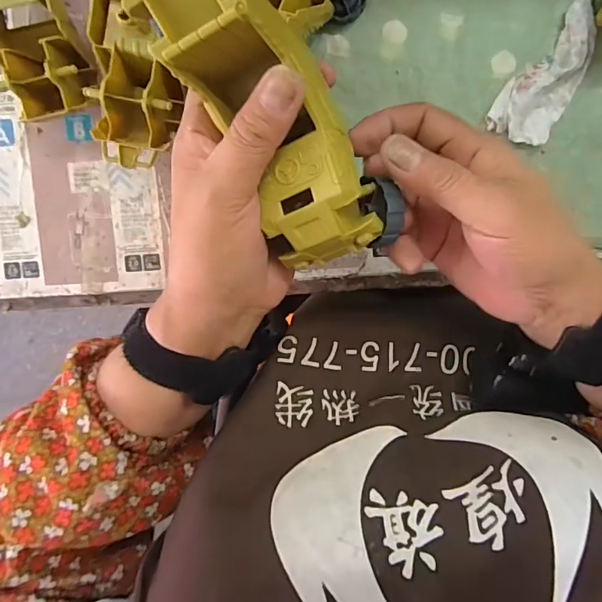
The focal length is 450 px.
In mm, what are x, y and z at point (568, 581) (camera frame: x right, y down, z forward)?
(103, 103, 181)

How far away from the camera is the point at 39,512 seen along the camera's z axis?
25.5 cm

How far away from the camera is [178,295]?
0.736 ft

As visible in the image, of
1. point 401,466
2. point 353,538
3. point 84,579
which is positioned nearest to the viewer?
point 353,538

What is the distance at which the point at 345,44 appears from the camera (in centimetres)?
29.7

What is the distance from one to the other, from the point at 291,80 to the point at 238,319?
0.395 ft

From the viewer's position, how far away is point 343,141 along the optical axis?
0.213 m

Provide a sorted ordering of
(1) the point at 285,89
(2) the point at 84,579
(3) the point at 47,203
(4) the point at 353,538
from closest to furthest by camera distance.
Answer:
(1) the point at 285,89, (4) the point at 353,538, (2) the point at 84,579, (3) the point at 47,203

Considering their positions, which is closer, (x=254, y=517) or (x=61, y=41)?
(x=254, y=517)

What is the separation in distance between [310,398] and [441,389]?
8.9cm

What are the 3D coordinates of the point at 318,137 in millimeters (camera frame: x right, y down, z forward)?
(9, -79, 200)

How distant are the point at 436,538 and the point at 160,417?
0.146 metres

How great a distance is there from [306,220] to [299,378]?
0.372 feet

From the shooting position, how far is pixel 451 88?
295mm

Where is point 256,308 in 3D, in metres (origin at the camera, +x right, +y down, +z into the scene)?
(-0.021, 0.000, 0.239)

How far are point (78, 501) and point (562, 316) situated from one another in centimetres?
25.6

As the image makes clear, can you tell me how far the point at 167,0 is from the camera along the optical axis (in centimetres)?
17.9

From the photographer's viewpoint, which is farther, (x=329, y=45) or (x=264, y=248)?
(x=329, y=45)

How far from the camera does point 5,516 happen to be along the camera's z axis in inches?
10.14

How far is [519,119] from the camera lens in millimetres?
285

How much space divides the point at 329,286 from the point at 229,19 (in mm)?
227

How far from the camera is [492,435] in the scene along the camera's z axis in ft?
0.822

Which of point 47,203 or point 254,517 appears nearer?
point 254,517
